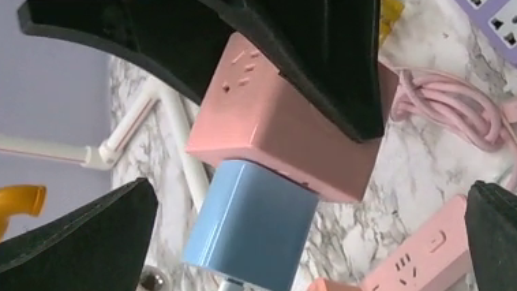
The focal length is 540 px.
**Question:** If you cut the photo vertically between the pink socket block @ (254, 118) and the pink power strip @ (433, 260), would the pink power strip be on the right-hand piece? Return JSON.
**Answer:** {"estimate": "yes"}

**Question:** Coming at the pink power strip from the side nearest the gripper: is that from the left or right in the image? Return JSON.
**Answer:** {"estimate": "left"}

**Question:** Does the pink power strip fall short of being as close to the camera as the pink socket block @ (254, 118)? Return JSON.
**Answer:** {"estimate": "yes"}

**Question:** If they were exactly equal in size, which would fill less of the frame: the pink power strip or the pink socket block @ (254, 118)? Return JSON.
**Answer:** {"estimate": "the pink power strip"}

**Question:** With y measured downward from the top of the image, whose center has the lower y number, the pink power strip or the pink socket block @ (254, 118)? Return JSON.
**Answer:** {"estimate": "the pink socket block"}

